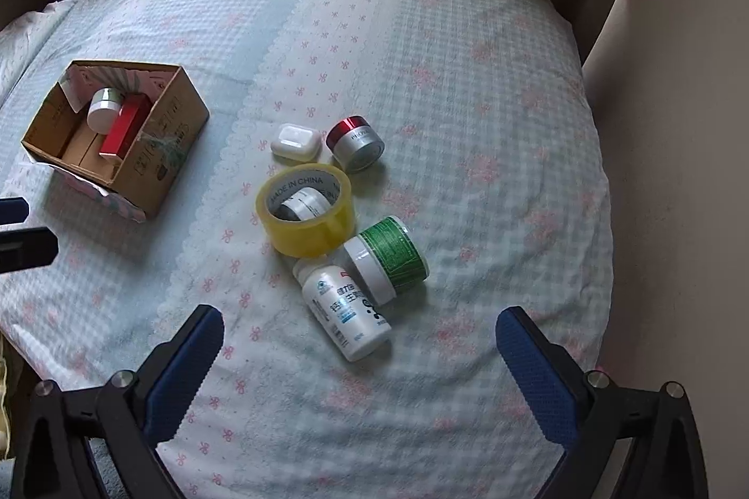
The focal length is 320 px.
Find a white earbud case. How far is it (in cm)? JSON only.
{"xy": [296, 143], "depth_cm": 36.7}
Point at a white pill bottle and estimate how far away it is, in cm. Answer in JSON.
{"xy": [349, 313], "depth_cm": 26.8}
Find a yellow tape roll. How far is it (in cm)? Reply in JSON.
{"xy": [312, 234], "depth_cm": 28.7}
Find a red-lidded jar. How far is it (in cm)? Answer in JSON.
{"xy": [357, 143], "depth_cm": 32.9}
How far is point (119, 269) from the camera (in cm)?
33.1
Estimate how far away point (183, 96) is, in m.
0.339
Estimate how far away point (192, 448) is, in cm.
25.3
